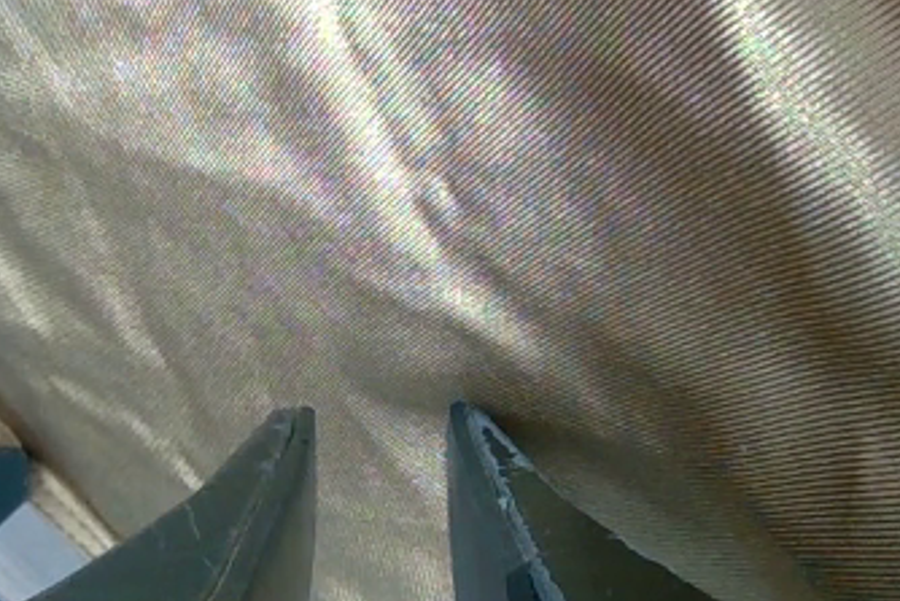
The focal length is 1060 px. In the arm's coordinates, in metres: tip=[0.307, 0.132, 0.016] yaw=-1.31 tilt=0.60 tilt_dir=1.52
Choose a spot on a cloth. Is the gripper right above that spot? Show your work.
Cloth: at (184, 36)
Going straight down, the gripper lands at: (410, 394)
Error right in the picture: about -0.034 m
Error up in the picture: about 0.048 m
Picture right, in the arm's axes = (cos(yaw), sin(yaw)) = (cos(-1.31), sin(-1.31)) = (0.258, -0.966)
Picture up, in the arm's axes = (-sin(yaw), cos(yaw)) = (0.966, 0.258)
Move = error right * picture right + error up * picture up = -0.034 * (0.258, -0.966) + 0.048 * (0.966, 0.258) = (0.038, 0.045) m
Target = tip + move = (0.307, 0.132) + (0.038, 0.045) = (0.345, 0.177) m
Length of the move = sqrt(0.038^2 + 0.045^2) = 0.059 m
Lined up (within 0.02 m)? 0.059 >= 0.02, so no
